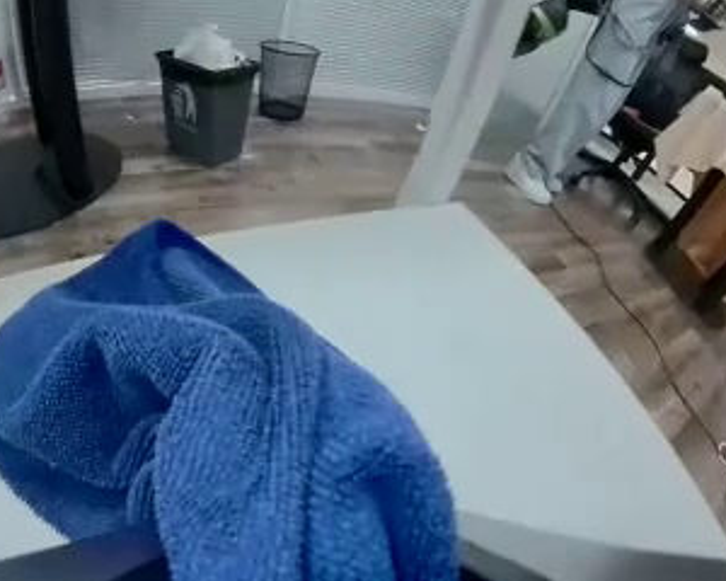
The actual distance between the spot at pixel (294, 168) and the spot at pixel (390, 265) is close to 101.0 centimeters.
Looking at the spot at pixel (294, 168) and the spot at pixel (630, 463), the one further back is the spot at pixel (294, 168).
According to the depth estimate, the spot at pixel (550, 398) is 17.0 centimeters from the camera.
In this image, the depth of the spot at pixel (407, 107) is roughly 189.0 centimeters.
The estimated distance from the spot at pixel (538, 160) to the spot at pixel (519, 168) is 8.9 centimeters.
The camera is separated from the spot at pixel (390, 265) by 20.1 centimeters.
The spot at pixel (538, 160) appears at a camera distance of 146.8 centimeters.
